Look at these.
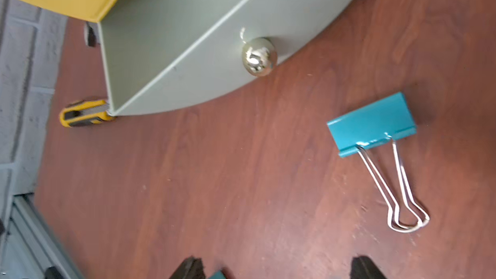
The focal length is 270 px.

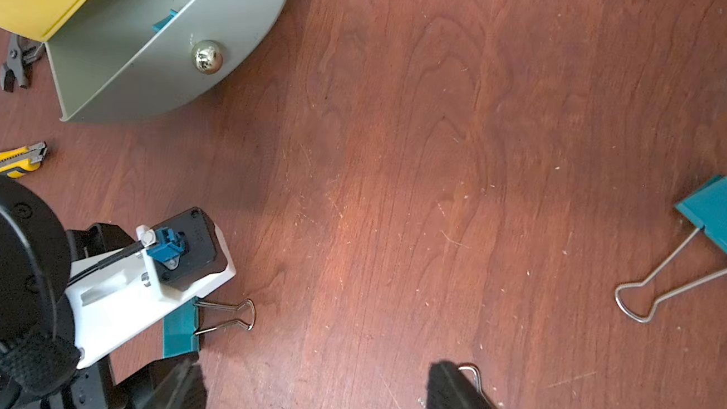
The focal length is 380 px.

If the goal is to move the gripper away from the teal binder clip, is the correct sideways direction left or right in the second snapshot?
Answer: right
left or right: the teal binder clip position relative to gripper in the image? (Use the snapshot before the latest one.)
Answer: right
